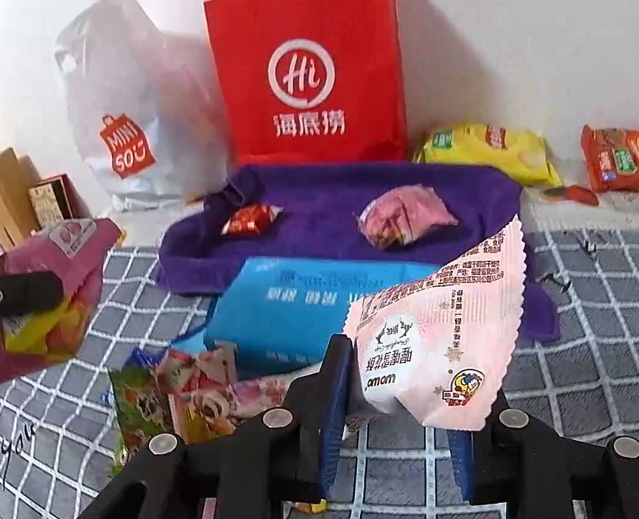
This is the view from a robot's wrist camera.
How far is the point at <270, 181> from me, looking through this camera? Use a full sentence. The range from the camera to the point at <270, 181> is 50.1cm.
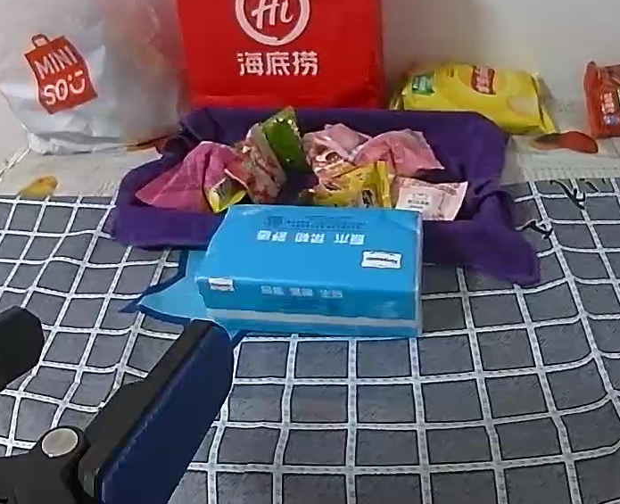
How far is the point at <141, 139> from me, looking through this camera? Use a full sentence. The range from the camera to the point at <141, 139> is 65.8cm.
